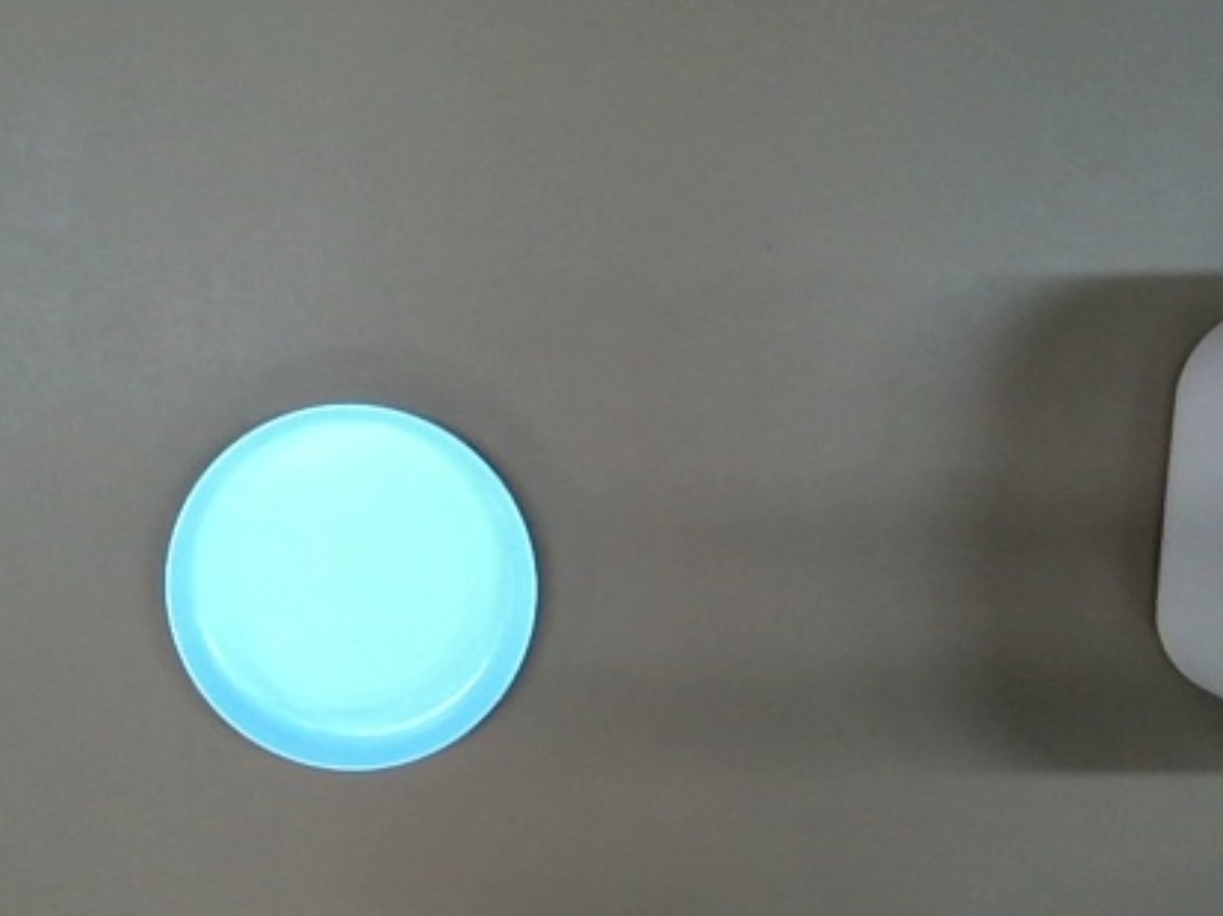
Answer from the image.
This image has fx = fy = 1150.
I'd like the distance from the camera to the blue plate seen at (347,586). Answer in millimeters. 591 mm
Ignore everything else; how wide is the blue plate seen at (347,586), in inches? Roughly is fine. 7 in
